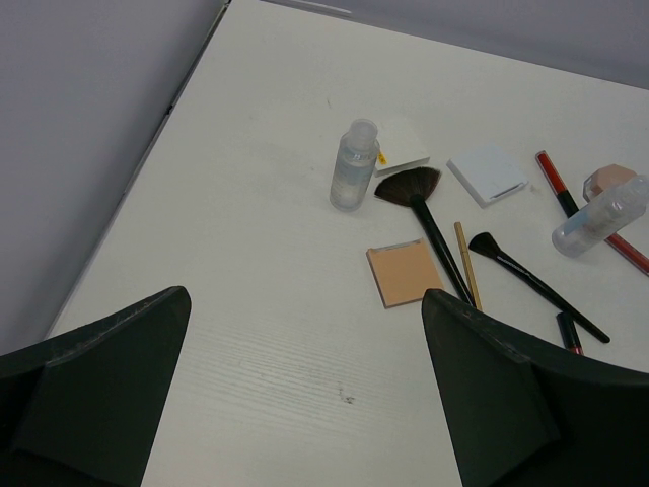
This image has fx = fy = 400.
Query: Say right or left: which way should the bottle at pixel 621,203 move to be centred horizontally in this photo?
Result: left
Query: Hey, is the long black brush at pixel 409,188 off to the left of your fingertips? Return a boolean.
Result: false
